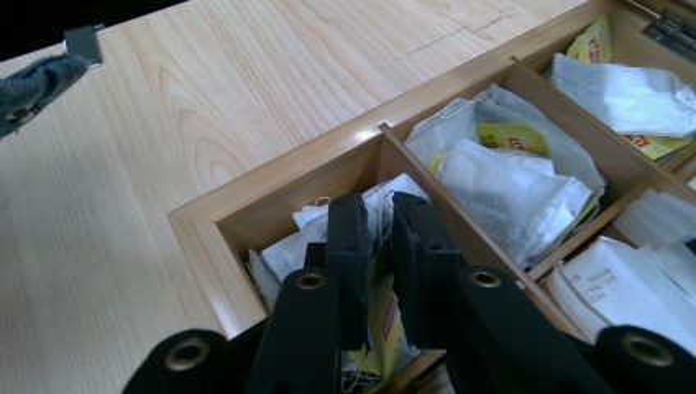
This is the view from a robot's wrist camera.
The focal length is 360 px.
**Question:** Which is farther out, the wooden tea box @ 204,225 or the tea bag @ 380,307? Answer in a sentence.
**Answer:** Measured from the camera, the farther of the wooden tea box @ 204,225 and the tea bag @ 380,307 is the wooden tea box.

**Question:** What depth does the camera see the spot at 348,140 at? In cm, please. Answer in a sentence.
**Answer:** The distance from the camera to the spot at 348,140 is 12.9 cm.

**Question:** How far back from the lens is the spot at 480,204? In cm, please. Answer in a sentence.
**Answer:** Looking through the camera, the spot at 480,204 is about 13.2 cm away.

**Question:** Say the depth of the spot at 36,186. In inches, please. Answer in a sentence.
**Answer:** The camera sees the spot at 36,186 at a depth of 8.1 in.

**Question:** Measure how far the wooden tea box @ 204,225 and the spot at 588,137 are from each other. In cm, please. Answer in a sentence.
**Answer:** Between the wooden tea box @ 204,225 and the spot at 588,137, the distance is 14.3 cm.

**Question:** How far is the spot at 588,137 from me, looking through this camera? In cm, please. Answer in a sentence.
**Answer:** The distance from the camera to the spot at 588,137 is 13.6 cm.

